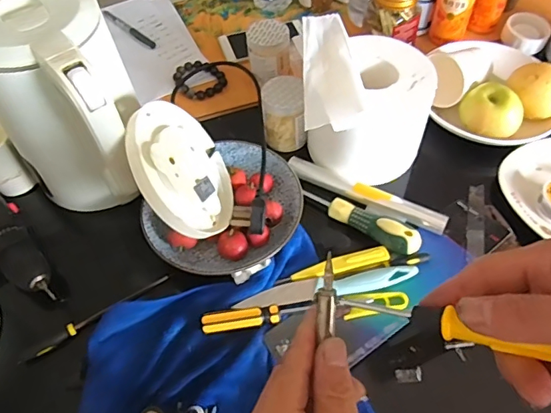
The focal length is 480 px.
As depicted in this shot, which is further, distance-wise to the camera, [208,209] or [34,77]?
[208,209]

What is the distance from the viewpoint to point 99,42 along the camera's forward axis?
46.4 centimetres

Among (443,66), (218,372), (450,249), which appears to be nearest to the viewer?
(218,372)

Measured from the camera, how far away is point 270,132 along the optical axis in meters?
0.601

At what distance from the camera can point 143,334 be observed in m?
0.480

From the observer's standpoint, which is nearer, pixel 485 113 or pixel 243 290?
pixel 243 290

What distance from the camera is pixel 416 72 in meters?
0.516

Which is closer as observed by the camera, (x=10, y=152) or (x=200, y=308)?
(x=200, y=308)

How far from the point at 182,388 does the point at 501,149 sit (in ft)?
1.512

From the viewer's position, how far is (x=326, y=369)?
0.922 ft

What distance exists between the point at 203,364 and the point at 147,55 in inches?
18.24

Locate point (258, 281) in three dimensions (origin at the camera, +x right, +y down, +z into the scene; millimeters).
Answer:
(-17, 78, 505)

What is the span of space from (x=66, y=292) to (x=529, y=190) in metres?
0.555

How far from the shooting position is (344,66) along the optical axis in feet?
1.699

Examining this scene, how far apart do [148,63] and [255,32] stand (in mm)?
179

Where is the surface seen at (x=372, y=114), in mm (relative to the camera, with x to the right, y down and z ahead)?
(103, -99, 496)

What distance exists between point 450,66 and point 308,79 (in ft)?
0.649

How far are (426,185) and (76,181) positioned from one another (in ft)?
1.486

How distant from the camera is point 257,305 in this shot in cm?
49.4

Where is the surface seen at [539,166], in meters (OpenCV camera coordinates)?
(0.330, -0.050, 0.577)

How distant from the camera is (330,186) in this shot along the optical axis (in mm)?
565

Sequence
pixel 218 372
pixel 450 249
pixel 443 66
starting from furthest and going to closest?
pixel 443 66
pixel 450 249
pixel 218 372

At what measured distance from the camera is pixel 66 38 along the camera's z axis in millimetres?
409
